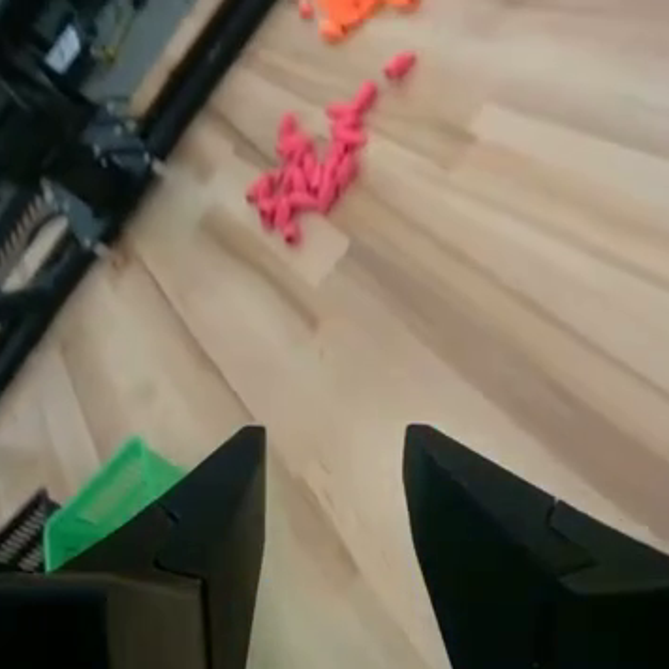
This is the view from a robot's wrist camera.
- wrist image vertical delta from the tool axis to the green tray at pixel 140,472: 6.8 inches down
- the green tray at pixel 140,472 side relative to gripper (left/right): Left
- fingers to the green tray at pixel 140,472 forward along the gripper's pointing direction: 10.2 inches
